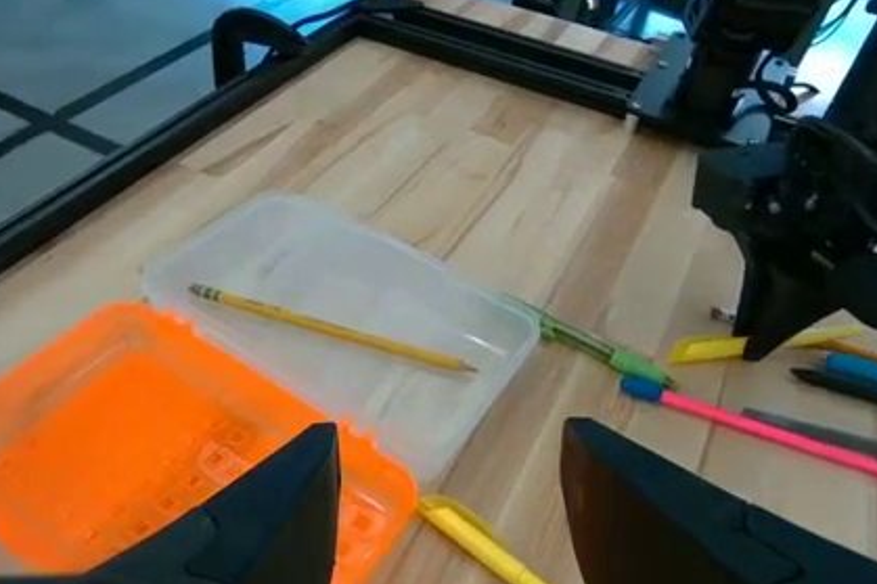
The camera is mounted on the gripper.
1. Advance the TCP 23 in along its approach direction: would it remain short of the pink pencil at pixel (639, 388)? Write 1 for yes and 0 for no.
0
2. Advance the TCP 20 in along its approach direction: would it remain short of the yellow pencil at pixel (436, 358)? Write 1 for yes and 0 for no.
0
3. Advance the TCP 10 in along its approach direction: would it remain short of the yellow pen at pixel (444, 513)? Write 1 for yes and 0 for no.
0
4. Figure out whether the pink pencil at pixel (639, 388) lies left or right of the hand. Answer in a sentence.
Relative to the end effector, the pink pencil at pixel (639, 388) falls on the right.
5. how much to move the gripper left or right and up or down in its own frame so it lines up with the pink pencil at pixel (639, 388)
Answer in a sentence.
Aligning the claw with the pink pencil at pixel (639, 388) in the end effector's frame takes 5.4 in to the right and 4.6 in down.
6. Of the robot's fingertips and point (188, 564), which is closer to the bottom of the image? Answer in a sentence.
Point (188, 564) is nearer the bottom of the image than the robot's fingertips.
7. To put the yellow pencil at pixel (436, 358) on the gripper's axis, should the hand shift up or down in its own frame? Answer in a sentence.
To aim directly at the yellow pencil at pixel (436, 358), the end effector must shift, in its own frame, down.
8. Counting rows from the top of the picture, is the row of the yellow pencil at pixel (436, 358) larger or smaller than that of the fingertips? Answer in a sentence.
The row number is smaller for the yellow pencil at pixel (436, 358).
